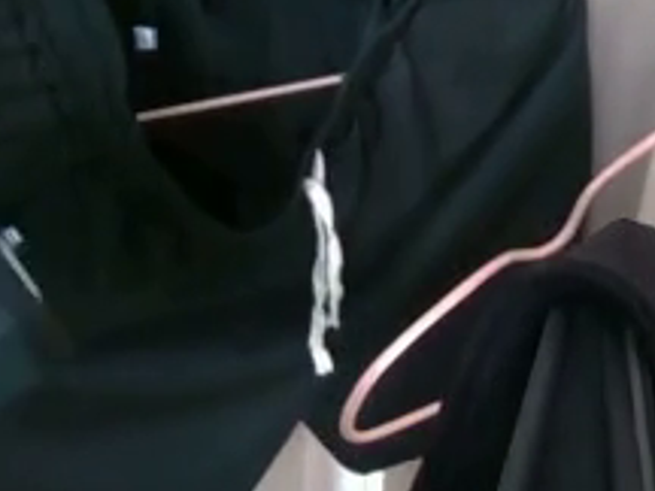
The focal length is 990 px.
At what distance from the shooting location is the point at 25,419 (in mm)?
648

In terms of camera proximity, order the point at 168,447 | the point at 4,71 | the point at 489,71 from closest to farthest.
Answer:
the point at 4,71
the point at 489,71
the point at 168,447

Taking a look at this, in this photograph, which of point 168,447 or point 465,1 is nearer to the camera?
point 465,1

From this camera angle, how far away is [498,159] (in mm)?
641

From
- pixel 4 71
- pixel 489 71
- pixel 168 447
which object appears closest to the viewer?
pixel 4 71

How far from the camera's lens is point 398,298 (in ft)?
2.24

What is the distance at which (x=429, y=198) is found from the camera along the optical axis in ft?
2.11

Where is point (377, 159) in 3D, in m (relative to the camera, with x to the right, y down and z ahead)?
(0.032, -0.052, 0.606)

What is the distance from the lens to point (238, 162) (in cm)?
59.8

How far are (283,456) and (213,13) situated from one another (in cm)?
68.0

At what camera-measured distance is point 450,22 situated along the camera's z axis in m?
0.57

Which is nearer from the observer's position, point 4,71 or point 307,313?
point 4,71

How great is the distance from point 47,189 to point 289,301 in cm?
16.7

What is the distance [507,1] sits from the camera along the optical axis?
58.0 centimetres

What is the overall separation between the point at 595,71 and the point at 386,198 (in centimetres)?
17.4

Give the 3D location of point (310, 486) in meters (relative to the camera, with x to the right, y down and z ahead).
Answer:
(-0.016, 0.272, 1.134)

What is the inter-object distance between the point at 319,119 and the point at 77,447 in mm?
266

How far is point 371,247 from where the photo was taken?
646 millimetres

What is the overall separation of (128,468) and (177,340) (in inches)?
4.80

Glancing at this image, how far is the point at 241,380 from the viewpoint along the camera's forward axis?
2.225ft

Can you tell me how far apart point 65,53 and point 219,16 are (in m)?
0.10

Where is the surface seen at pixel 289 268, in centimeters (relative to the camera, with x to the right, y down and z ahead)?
(-2.0, 1.4, 61.5)

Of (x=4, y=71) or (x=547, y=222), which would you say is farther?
(x=547, y=222)
